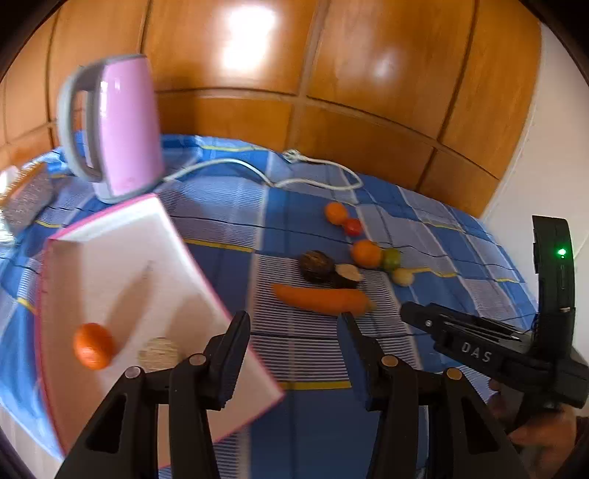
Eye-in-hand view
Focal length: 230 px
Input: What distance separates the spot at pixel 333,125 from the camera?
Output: ~448 millimetres
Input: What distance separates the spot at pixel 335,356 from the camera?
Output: ~191 millimetres
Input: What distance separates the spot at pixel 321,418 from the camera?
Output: ~146 millimetres
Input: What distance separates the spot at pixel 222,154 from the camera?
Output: ~445 millimetres
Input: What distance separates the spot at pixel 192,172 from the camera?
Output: ~369 millimetres
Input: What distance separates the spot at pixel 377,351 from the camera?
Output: ~82 millimetres
